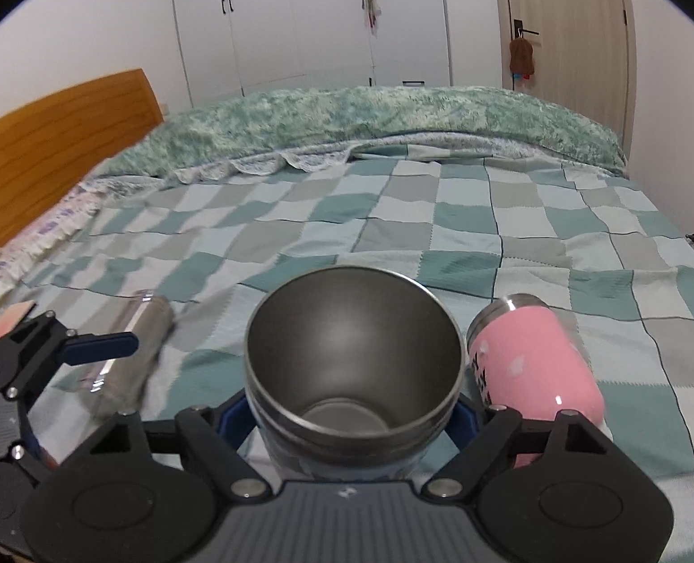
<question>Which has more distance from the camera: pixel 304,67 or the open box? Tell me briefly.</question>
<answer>I can't see the open box here.</answer>
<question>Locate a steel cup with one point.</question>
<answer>151,333</answer>
